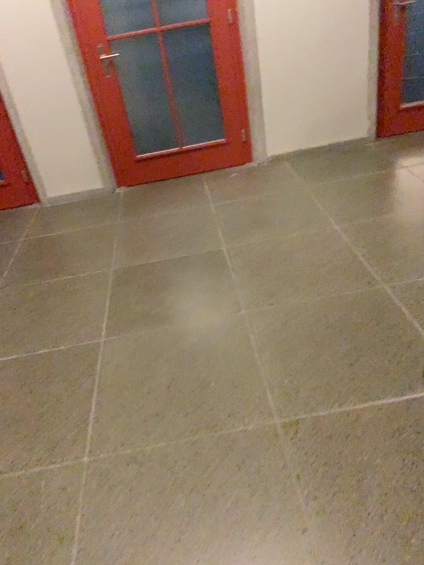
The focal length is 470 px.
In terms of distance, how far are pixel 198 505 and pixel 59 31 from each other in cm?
321

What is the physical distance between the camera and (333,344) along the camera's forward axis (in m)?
1.98

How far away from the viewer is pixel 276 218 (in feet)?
10.0

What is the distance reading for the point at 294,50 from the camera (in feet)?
11.6

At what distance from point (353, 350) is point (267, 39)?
8.50 ft

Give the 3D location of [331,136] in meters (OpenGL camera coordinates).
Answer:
(1.00, 1.17, -3.92)

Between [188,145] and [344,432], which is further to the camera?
[188,145]

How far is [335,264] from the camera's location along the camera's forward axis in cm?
249

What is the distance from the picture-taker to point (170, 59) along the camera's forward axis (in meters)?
3.57

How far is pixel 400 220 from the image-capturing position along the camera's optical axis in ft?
9.05

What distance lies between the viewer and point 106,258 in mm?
2936

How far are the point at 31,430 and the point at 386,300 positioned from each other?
1.63 m

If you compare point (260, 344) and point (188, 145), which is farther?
point (188, 145)

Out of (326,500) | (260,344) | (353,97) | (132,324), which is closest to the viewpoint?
(326,500)

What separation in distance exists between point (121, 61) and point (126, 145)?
614mm

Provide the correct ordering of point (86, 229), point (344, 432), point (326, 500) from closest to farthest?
point (326, 500), point (344, 432), point (86, 229)

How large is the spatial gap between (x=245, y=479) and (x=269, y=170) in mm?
2767

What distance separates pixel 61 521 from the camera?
148cm

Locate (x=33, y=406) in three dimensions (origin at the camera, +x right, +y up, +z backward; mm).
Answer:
(-732, -534, -1930)

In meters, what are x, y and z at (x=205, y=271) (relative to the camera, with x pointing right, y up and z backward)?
(-0.03, 0.03, -2.62)

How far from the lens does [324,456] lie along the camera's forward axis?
1532mm

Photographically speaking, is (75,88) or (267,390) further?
(75,88)

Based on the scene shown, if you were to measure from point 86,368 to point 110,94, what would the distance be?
7.74 feet
